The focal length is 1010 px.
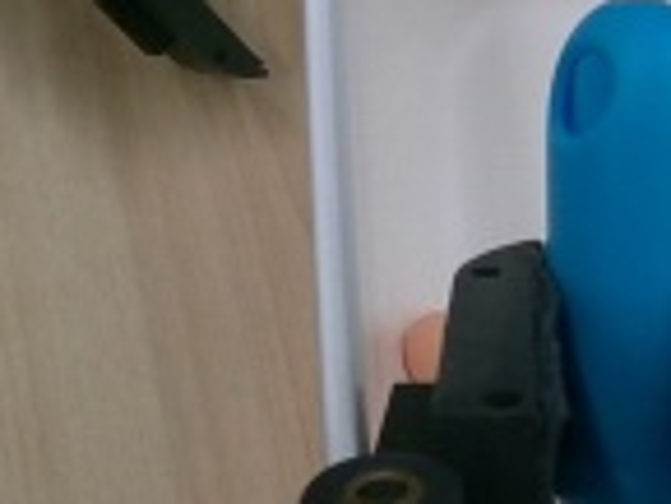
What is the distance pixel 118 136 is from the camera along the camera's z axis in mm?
243

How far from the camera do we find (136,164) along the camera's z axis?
24.1cm

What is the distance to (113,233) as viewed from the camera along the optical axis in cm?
23.7

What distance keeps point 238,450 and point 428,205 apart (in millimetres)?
66

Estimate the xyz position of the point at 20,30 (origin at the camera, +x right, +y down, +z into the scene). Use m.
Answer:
(-0.070, -0.051, 0.251)

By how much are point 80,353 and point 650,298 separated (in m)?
0.16

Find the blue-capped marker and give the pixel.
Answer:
(631, 275)

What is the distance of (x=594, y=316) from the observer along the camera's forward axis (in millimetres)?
91

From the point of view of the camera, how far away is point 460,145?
0.23 m

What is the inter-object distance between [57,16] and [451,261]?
10.9 centimetres

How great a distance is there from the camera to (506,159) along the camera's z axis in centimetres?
23.0

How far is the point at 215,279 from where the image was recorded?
232 millimetres

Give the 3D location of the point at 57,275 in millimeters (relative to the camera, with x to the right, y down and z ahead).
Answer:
(-58, 5, 235)

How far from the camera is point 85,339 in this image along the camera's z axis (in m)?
0.23
